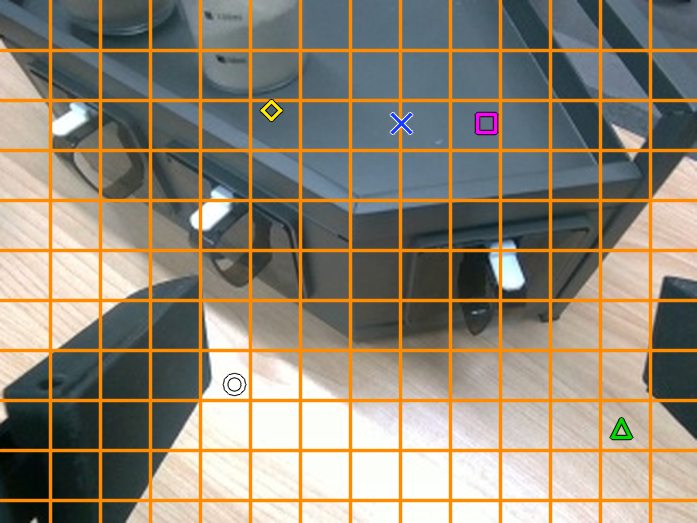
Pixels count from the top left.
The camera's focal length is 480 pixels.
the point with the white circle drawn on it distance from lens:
0.271 m
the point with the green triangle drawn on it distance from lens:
0.253 m
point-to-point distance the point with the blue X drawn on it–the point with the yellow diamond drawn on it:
0.064 m
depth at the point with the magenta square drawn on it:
0.226 m
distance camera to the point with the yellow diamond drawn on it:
0.234 m
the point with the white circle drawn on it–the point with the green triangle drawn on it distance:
0.219 m
